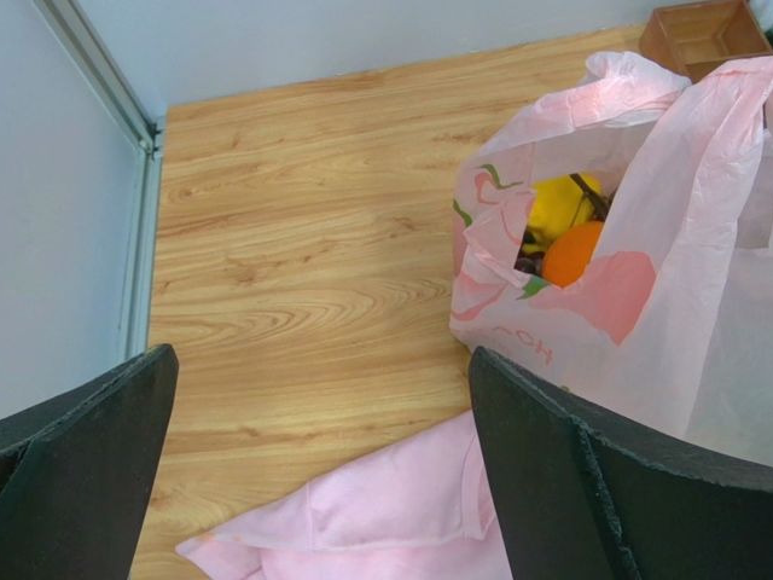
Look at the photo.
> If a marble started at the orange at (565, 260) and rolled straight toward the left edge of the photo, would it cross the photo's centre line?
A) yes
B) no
A) yes
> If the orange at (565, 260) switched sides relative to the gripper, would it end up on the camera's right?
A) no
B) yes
A) no
